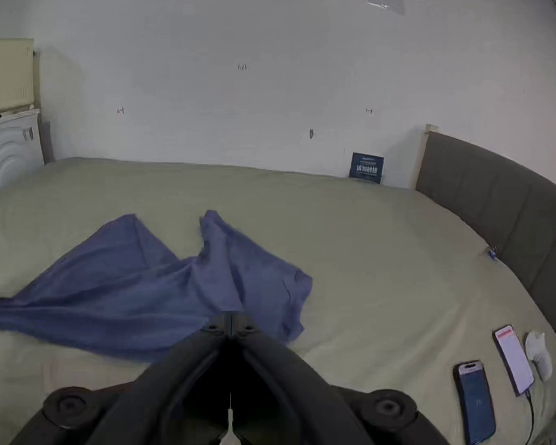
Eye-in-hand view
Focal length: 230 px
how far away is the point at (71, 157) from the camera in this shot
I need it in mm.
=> 932
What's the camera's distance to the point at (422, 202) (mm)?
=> 858
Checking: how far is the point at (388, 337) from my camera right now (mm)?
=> 317
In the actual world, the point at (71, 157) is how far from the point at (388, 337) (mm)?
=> 1611
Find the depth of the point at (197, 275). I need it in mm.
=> 343
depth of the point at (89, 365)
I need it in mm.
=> 187
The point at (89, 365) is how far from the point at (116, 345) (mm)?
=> 50
